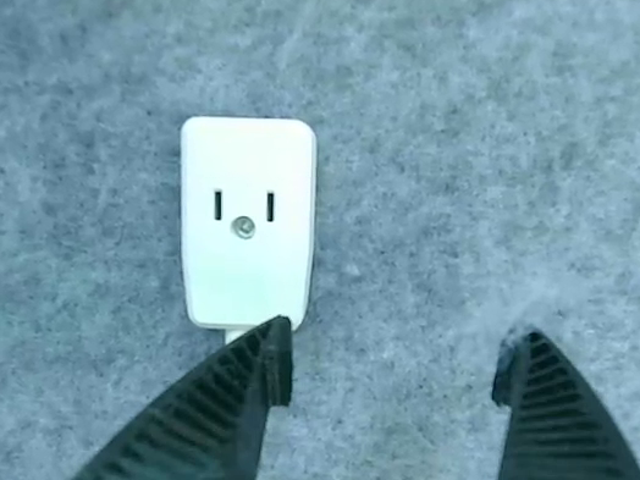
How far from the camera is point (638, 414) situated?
0.144m

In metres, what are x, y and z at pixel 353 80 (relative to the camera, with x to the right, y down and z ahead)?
(0.009, -0.041, 0.139)

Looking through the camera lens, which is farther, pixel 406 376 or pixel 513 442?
pixel 406 376

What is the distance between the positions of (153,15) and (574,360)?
14.0 cm

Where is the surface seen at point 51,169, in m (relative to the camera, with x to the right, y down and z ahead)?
(-0.070, -0.018, 0.146)

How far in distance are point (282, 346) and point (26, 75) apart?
9.6 centimetres

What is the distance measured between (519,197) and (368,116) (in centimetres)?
4.4

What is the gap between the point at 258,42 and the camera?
0.140 metres

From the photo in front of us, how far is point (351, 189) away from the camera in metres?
0.141

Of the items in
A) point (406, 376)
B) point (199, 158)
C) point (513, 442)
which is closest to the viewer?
point (513, 442)

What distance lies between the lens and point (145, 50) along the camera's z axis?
14.1cm

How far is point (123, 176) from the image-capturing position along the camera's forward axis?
0.145 metres

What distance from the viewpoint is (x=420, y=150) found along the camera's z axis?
0.139 meters

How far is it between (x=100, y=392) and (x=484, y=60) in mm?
133

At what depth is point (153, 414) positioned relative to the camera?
9.4 cm

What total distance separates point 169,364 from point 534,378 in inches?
3.66

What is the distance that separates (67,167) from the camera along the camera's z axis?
146 mm

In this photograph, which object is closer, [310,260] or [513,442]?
[513,442]

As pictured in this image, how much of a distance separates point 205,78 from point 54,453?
4.31 inches

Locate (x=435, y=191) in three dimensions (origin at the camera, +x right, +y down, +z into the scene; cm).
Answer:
(3.0, -1.3, 14.0)

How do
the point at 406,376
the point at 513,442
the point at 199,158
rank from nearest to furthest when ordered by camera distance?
the point at 513,442 → the point at 199,158 → the point at 406,376

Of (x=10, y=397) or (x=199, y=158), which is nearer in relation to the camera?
(x=199, y=158)

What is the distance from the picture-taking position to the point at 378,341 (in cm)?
14.6
